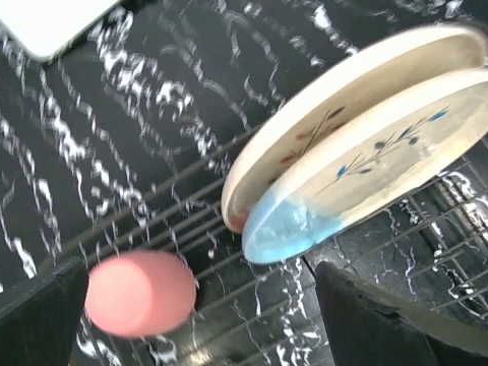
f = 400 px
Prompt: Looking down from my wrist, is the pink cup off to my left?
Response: Yes.

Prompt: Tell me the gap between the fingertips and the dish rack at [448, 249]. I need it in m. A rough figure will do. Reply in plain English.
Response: That's about 0.32 m.

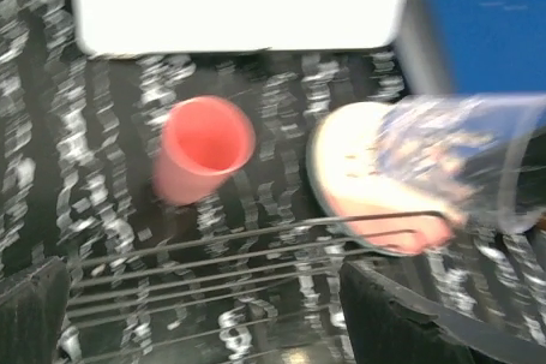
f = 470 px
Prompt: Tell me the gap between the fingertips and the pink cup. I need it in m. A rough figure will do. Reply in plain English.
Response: That's about 0.33 m.

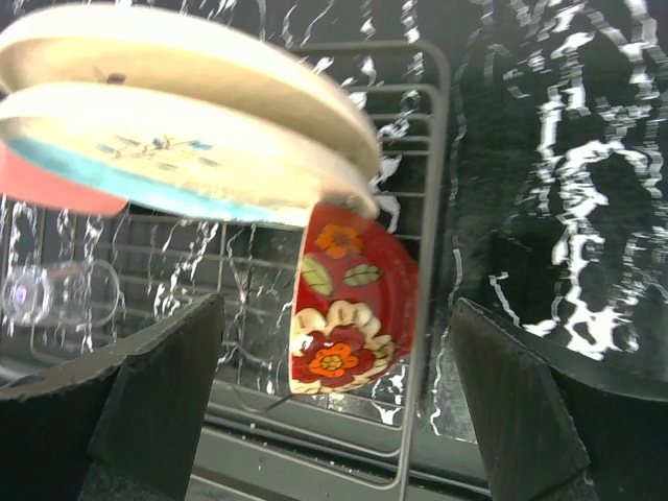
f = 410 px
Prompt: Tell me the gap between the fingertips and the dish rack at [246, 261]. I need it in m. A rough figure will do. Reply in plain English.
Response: That's about 0.23 m.

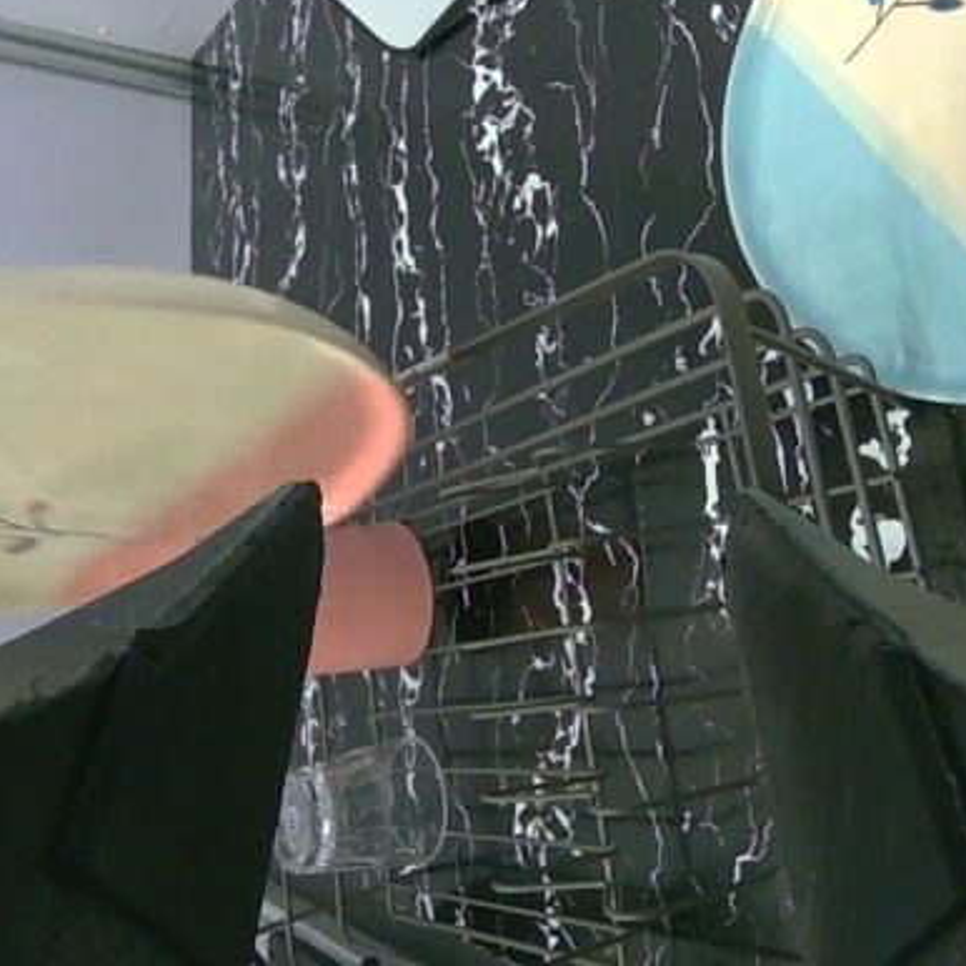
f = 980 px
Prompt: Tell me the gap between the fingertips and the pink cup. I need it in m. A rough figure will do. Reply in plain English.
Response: That's about 0.37 m.

